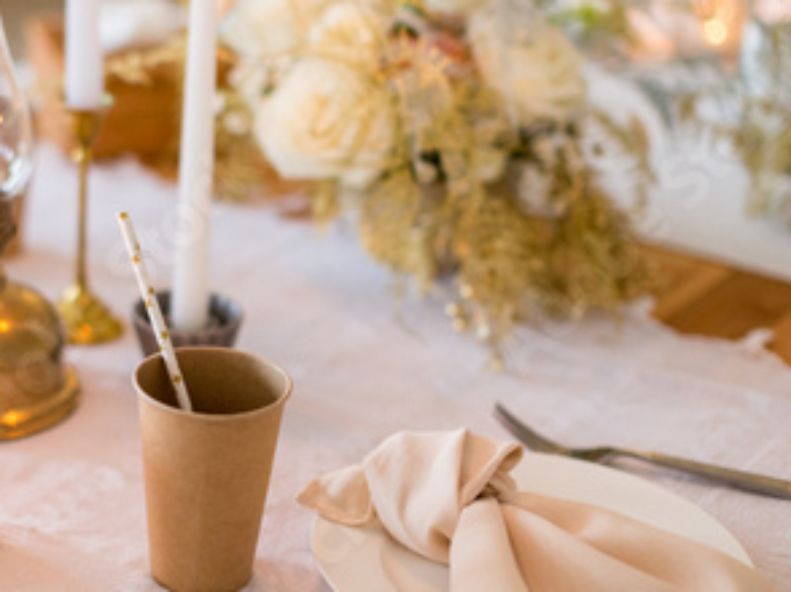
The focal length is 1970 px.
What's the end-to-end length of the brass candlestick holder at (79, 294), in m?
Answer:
0.136m.
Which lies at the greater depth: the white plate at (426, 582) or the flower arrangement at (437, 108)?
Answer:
That's the flower arrangement.
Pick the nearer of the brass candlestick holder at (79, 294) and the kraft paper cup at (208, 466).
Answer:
The nearer one is the kraft paper cup.
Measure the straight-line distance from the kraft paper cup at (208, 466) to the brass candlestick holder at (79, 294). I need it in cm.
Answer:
Around 29.8cm, point to point.
